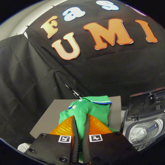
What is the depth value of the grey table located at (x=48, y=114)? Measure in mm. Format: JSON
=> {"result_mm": 347}
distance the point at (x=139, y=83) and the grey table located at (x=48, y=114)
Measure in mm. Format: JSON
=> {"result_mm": 945}
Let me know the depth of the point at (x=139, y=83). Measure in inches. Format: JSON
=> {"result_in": 27.5}
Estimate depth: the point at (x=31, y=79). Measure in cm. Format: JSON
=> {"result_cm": 80.7}
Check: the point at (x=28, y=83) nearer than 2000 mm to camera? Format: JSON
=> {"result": true}
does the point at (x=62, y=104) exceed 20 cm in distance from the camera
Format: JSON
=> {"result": true}
